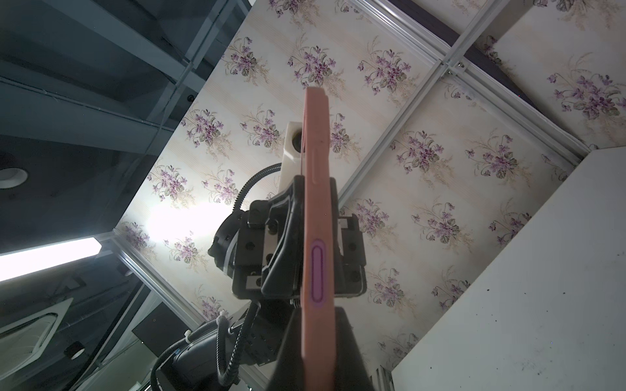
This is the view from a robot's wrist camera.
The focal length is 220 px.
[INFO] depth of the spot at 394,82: 62cm
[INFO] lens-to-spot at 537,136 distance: 56cm
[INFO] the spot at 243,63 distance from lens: 68cm
